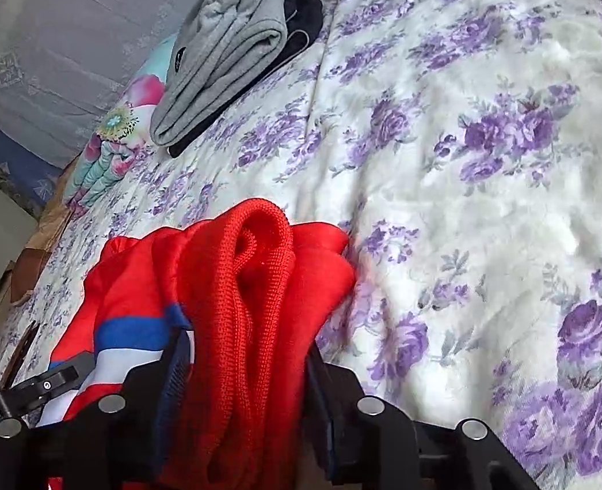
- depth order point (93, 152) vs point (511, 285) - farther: Point (93, 152).
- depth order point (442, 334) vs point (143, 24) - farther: Point (143, 24).
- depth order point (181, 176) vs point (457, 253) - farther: Point (181, 176).
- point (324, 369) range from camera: 0.099 metres.
